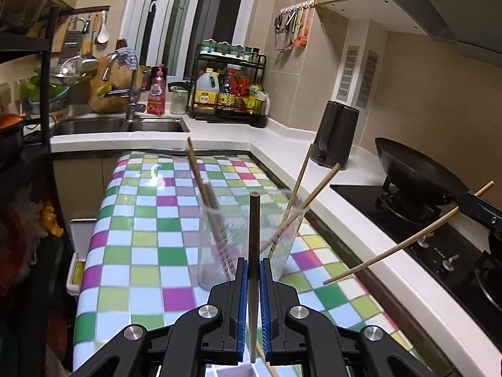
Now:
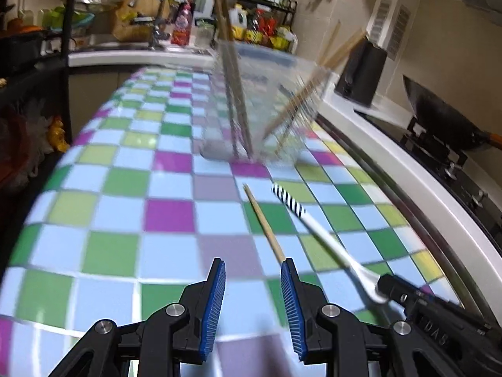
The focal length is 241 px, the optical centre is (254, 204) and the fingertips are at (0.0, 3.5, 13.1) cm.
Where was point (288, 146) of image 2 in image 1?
[275, 257]
